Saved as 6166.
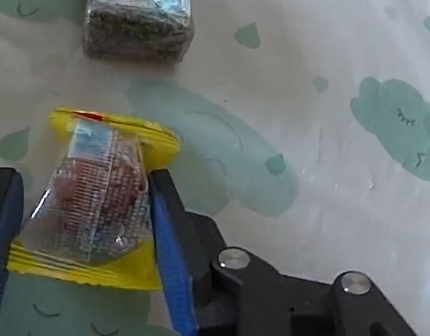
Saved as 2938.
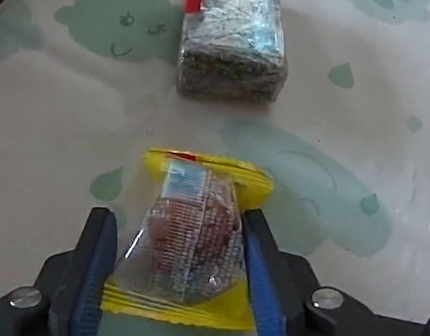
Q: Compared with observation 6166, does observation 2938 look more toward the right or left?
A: left
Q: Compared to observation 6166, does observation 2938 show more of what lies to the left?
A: yes
